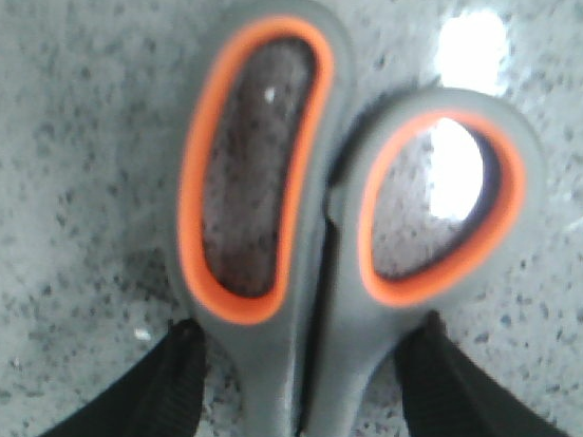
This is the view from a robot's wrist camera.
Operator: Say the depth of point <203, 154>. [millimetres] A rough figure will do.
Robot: 111
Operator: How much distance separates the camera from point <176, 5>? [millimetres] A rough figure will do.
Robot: 115
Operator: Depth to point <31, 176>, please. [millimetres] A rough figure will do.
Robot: 125
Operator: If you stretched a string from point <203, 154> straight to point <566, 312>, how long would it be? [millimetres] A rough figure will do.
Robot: 91
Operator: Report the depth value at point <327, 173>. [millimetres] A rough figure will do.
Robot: 110
